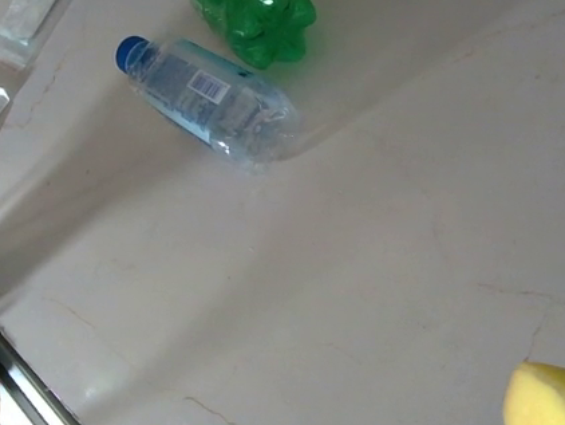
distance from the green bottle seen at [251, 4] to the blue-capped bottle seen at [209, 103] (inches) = 2.8
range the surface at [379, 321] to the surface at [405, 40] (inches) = 7.5
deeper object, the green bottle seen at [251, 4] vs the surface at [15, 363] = surface at [15, 363]
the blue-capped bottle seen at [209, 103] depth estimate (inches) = 13.2
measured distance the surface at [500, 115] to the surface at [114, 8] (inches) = 14.5
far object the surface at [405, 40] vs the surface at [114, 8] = surface at [114, 8]
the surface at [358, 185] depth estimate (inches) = 13.5
